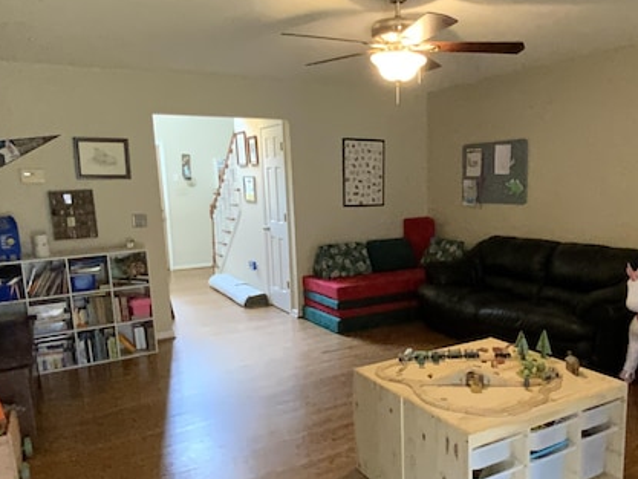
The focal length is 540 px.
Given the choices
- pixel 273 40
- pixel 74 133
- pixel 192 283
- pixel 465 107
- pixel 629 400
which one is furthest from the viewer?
pixel 192 283

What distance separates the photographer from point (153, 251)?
508 cm

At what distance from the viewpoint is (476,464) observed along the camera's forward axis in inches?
75.5

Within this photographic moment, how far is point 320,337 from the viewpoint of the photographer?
16.4 feet

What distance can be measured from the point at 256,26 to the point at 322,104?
7.17 feet

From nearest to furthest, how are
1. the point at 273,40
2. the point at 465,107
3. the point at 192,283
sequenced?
the point at 273,40, the point at 465,107, the point at 192,283

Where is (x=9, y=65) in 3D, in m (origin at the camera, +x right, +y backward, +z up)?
(-2.33, -4.50, 1.32)

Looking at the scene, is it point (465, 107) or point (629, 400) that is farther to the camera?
point (465, 107)

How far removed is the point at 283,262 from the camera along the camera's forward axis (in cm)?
595

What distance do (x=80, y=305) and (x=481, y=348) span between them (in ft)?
11.0

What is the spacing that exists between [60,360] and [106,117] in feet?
6.69

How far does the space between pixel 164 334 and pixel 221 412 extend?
1928 millimetres

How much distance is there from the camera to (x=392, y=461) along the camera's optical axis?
2.35 m

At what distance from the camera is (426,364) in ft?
8.29

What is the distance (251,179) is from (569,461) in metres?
5.09

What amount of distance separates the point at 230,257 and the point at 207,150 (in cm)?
235

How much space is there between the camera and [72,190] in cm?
478

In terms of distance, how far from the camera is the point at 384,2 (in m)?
2.99

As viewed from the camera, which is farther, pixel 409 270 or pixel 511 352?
pixel 409 270

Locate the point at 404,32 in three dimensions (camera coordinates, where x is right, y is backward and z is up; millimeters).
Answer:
(430, -2687, 1016)

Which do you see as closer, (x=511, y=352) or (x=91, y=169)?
(x=511, y=352)

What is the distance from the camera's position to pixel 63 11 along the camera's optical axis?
126 inches

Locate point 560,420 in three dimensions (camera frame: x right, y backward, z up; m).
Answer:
(1.03, -2.14, -0.77)
